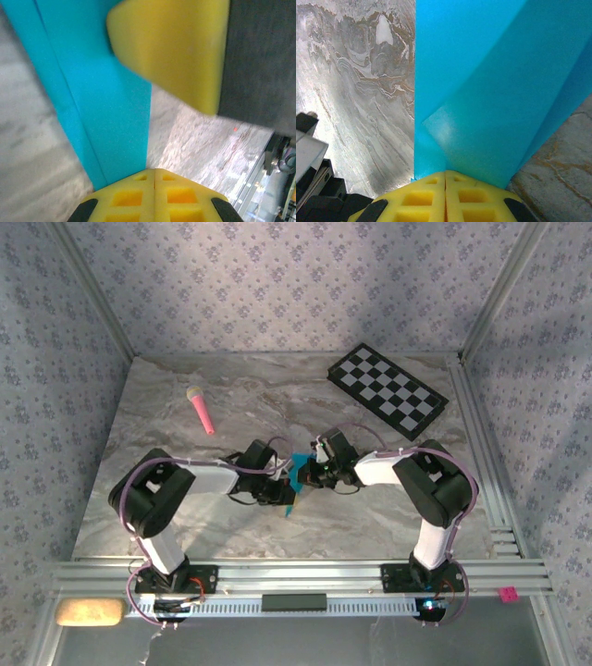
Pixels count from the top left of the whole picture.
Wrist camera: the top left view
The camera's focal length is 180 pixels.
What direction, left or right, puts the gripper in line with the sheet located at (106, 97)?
left
